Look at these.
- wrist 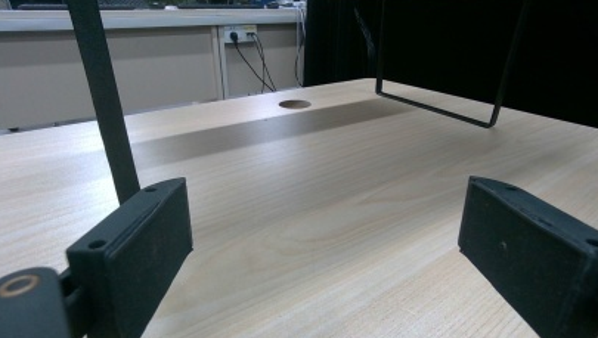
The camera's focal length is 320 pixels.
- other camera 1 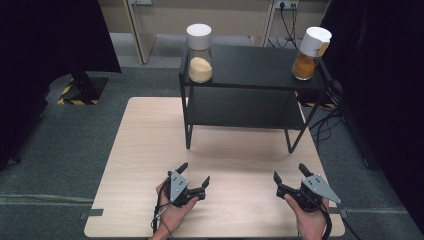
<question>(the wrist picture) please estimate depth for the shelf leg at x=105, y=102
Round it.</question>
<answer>19 centimetres.</answer>
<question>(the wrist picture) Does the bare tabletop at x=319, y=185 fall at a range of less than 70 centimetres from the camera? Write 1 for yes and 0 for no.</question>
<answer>1</answer>
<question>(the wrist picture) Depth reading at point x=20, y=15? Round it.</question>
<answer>Roughly 107 centimetres.</answer>
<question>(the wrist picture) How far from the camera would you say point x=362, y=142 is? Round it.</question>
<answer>The camera is 42 centimetres from point x=362, y=142.</answer>
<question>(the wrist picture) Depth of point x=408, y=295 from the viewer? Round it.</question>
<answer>Depth: 19 centimetres.</answer>
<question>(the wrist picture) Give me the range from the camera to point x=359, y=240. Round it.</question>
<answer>Roughly 24 centimetres from the viewpoint.</answer>
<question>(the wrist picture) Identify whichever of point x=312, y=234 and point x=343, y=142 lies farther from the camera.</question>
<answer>Point x=343, y=142, by depth.</answer>
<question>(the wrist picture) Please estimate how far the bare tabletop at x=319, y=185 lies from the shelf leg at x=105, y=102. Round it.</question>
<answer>roughly 19 centimetres</answer>
